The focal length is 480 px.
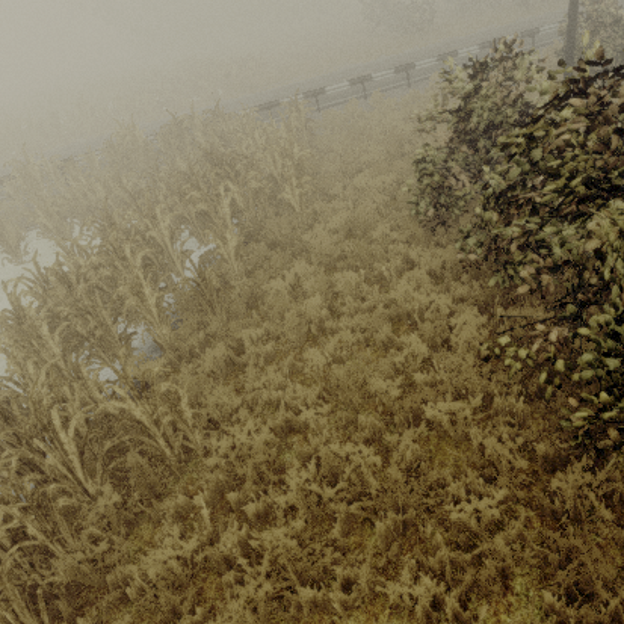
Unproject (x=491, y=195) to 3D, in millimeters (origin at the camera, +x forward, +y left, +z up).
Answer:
(6369, -2502, 1623)

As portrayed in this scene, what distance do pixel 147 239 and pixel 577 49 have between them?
14.9 m

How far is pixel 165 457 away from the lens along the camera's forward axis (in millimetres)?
6364

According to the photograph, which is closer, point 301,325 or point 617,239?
point 617,239

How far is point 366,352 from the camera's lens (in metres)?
7.29

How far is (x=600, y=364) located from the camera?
424 cm

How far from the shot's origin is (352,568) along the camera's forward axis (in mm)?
5039

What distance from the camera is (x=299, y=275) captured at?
8657 millimetres

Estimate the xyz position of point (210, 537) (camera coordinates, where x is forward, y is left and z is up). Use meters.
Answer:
(5.66, 1.05, -2.35)

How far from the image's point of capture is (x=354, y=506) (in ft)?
17.1

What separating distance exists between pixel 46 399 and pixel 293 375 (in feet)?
10.3

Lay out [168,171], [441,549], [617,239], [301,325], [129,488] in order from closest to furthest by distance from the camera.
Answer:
[617,239], [441,549], [129,488], [301,325], [168,171]

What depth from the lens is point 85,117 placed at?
26.4 meters

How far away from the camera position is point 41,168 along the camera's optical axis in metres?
16.7

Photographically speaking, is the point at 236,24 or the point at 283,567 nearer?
the point at 283,567

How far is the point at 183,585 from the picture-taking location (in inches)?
195

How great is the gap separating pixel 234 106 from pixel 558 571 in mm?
22813

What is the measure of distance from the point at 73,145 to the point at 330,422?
75.8 ft

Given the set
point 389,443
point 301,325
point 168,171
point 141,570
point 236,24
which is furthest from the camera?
point 236,24

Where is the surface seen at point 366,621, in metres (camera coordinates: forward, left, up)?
(4.67, -0.51, -2.68)

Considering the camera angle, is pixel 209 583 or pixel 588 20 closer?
pixel 209 583

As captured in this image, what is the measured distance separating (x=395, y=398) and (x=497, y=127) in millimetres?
4940
